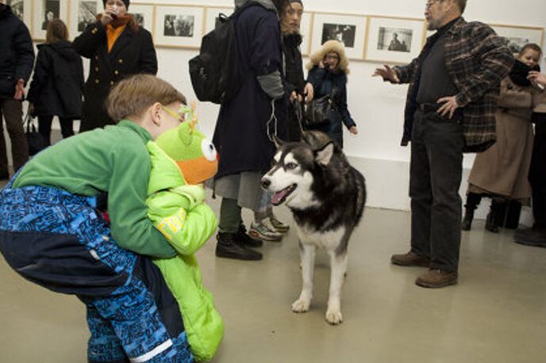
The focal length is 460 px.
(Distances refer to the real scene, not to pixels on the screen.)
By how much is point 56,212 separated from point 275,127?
177cm

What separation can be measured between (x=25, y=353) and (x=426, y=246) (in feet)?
8.28

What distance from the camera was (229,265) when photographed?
9.74ft

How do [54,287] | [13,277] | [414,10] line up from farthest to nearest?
[414,10]
[13,277]
[54,287]

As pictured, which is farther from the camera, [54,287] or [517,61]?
[517,61]

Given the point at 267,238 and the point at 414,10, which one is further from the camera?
the point at 414,10

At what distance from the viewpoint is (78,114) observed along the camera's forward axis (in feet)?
17.0

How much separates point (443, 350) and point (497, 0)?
4.52m

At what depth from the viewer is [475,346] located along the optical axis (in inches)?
83.1

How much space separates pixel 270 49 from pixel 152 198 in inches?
63.7

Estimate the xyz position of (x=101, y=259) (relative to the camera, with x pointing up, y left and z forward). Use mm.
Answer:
(-234, 512, 1389)

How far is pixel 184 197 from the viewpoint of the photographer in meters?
1.45

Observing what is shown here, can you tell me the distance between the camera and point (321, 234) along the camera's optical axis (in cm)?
231

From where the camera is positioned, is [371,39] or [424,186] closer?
[424,186]

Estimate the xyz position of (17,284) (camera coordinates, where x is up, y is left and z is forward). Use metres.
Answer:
(-0.53, 1.31, 2.39)

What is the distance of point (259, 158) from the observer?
296 cm

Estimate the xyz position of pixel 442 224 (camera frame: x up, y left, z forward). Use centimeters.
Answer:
(-27, -105, 284)

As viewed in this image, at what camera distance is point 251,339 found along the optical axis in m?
2.00

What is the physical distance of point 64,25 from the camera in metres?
5.09

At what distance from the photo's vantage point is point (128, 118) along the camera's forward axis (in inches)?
63.1

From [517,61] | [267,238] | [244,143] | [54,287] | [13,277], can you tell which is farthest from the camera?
[517,61]

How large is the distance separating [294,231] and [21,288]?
2235mm

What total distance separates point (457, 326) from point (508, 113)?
2.96m
